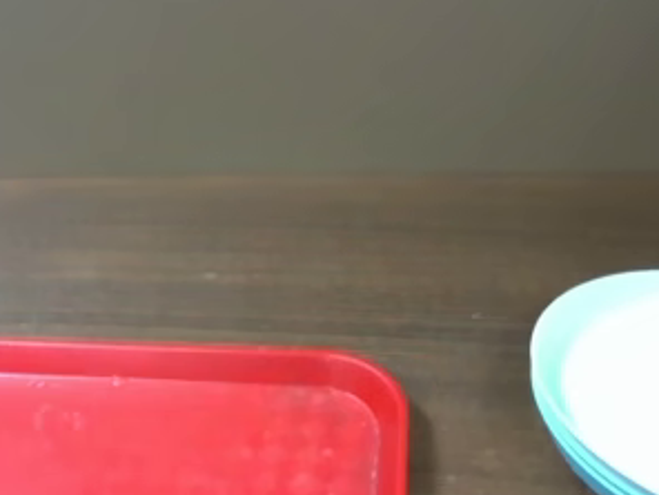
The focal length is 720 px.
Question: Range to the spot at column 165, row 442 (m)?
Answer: Approximately 0.361 meters.

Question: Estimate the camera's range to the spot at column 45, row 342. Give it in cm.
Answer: Approximately 41.6 centimeters.

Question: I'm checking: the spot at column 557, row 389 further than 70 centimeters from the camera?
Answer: No.

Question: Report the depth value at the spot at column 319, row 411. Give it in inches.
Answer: Approximately 14.8 inches.

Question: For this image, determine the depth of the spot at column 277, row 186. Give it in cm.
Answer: Approximately 62.2 centimeters.

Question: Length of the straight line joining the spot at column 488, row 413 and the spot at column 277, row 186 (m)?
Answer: Approximately 0.313 meters.

